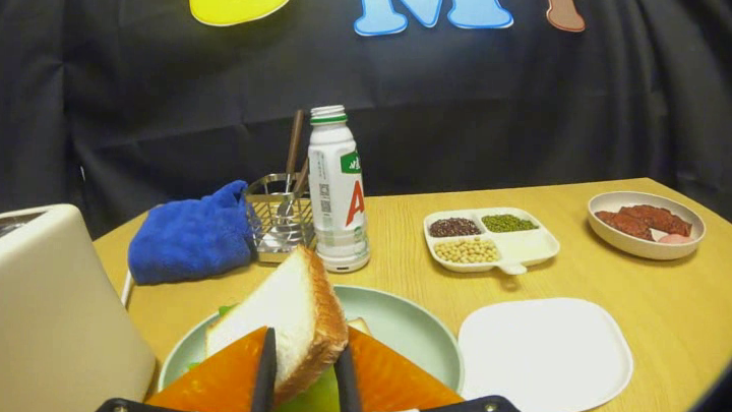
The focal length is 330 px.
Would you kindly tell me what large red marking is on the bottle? A letter A
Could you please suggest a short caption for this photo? Gripper holding bread over a plate
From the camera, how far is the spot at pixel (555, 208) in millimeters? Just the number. 498
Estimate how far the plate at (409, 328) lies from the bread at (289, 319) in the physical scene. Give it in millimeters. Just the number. 158
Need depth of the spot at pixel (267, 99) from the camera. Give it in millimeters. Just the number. 672
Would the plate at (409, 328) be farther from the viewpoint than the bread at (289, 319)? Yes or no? Yes
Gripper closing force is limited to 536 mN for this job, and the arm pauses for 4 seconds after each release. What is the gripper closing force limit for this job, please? The gripper closing force limit is 536 mN.
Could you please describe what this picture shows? A gripper with orange fingers holds a slice of bread above a pale green plate on a wooden table, with a blue cloth, a bottle, a wire basket of utensils and dishes of food around it.
